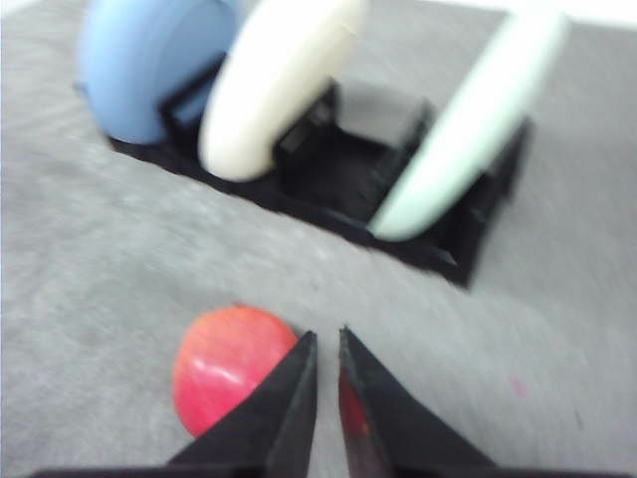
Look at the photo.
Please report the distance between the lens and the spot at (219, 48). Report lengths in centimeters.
The camera is separated from the spot at (219, 48) by 44.1cm.
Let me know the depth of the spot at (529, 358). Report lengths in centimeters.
The spot at (529, 358) is at a depth of 30.6cm.
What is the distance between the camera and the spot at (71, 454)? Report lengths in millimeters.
Relative to the camera, the spot at (71, 454) sits at a depth of 287mm.
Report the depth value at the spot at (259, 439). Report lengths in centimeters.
The spot at (259, 439) is at a depth of 7.4cm.
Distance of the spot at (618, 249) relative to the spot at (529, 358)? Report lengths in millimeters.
The direct distance between the spot at (529, 358) and the spot at (618, 249) works out to 130mm.
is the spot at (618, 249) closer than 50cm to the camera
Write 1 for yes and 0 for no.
1
